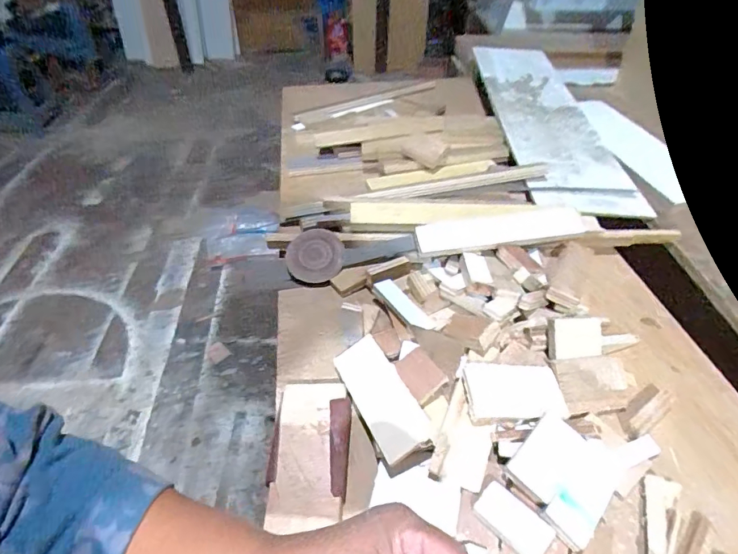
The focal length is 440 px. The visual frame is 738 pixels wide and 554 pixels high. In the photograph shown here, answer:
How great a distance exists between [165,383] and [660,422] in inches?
53.88

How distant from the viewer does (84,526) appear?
25.1 centimetres

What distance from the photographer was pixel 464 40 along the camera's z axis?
5.104 ft

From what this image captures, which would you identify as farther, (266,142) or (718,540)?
(266,142)

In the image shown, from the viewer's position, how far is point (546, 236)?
0.619m

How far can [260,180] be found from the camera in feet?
7.020

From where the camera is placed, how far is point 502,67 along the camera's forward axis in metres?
1.059

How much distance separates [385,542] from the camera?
242 millimetres

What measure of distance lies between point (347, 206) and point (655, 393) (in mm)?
475

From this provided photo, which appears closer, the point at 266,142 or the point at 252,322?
the point at 252,322

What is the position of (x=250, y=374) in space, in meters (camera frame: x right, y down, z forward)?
(-0.391, 0.321, 1.448)

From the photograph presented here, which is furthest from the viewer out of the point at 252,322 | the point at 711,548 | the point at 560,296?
the point at 252,322

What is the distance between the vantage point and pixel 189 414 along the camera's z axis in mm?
1359

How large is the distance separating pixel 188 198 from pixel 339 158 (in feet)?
4.669

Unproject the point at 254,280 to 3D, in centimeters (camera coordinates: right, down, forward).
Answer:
(-44.6, 1.4, 171.0)

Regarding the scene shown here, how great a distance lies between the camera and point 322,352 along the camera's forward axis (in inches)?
21.97

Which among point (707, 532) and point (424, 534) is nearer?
point (424, 534)

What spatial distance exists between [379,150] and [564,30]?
1.014m

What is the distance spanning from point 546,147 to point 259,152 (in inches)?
64.82

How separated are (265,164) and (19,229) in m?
1.114

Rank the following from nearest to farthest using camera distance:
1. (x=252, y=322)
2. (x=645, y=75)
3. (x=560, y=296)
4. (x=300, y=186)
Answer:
(x=560, y=296)
(x=300, y=186)
(x=645, y=75)
(x=252, y=322)

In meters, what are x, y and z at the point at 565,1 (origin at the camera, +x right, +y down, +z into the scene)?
(0.614, -0.859, 1.370)

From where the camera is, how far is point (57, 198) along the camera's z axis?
79.26 inches
